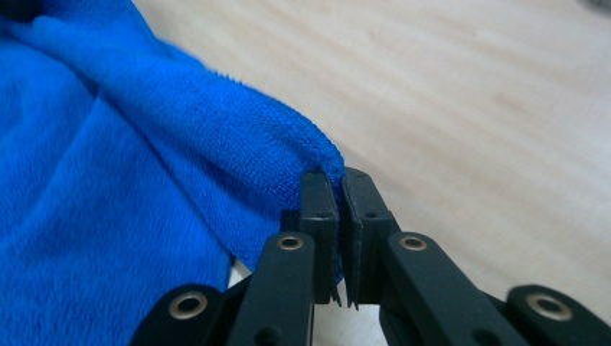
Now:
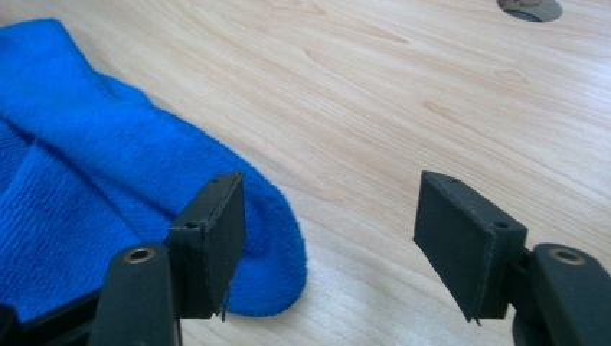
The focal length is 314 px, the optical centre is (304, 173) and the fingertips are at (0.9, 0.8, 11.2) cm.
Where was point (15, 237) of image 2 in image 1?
[78, 191]
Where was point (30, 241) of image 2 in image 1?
[92, 197]
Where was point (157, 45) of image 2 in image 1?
[218, 19]
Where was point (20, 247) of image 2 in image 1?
[83, 202]
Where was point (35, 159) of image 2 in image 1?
[98, 114]
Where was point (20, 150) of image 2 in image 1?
[86, 102]
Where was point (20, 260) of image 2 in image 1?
[83, 214]
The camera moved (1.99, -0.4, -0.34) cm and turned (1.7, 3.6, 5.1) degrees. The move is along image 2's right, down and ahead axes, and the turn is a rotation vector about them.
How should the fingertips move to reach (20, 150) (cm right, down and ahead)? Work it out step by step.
In image 1: (86, 102)
Lens distortion: small
Without the rotation = (86, 102) rotated by (-1.7, -3.6, -5.1) degrees = (51, 130)
Disparity in x = 51 - 20 = 31 px
Pixels from centre = 51 - 304 = -253 px
Depth = (focal length * move right - pixels from centre * move ahead) / disparity = (314 * 1.99 - (-253) * (-0.34)) / 31 = (624.86 - 86.02) / 31 = 538.84 / 31 = 17.4 cm
Right of the camera ≈ -15.9 cm
Down from the camera ≈ -1.3 cm
Offset = (right, down, depth) - fingertips = (-15.9, -1.3, 17.4) - (0.9, 0.8, 11.2) = (-16.8, -2.1, 6.2) cm
Between the fingers? no
